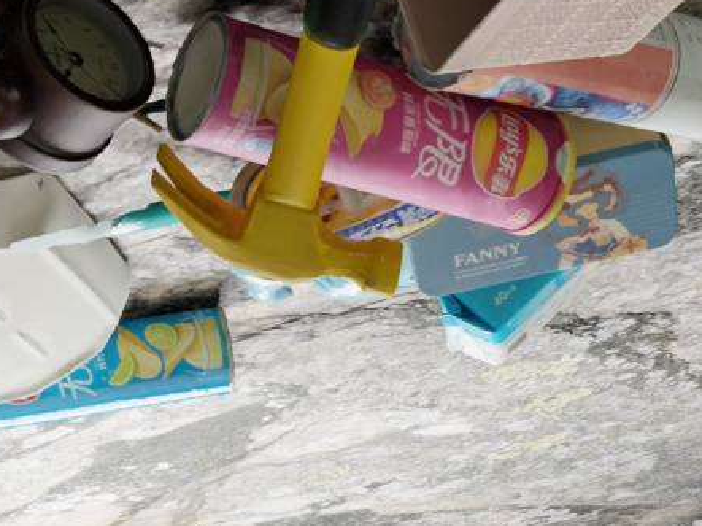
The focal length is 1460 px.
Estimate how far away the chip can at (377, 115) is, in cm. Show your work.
Edges: (173, 69), (569, 188)
True span parallel to the image plane ≈ 21.6 cm
Span in pixels = sqrt((569 - 173)^2 + (188 - 69)^2) = 413 px
Distance = focal length * true span / span in pixels = 1460 * 21.6 / 413 = 76.4 cm
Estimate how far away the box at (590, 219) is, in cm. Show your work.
Edges: (406, 242), (674, 179)
True span parallel to the image plane ≈ 17.4 cm
Span in pixels = sqrt((674 - 406)^2 + (242 - 179)^2) = 275 px
Distance = focal length * true span / span in pixels = 1460 * 17.4 / 275 = 92.4 cm
